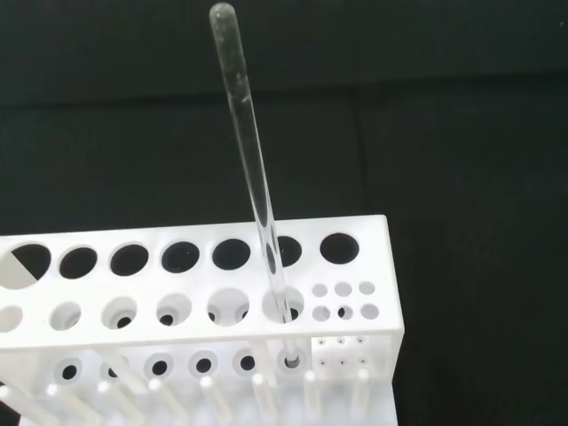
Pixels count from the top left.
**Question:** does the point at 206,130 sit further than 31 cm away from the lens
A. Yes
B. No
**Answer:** A.

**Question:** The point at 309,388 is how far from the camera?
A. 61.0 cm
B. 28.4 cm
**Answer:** B.

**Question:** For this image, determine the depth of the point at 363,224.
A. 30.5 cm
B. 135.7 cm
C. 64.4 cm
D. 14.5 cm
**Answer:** A.

